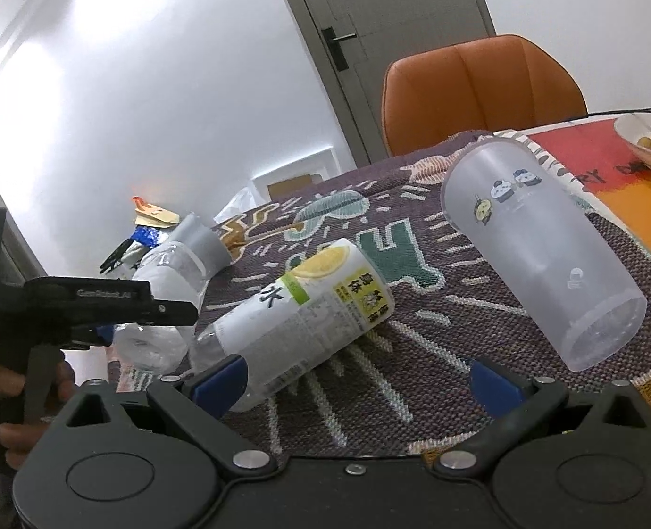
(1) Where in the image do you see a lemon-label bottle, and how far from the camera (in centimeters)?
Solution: (298, 317), 20.5cm
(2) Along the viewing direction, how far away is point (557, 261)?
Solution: The depth is 14.7cm.
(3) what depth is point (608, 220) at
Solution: Point (608, 220) sits about 19.4cm away.
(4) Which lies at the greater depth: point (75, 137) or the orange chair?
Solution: Point (75, 137) is deeper.
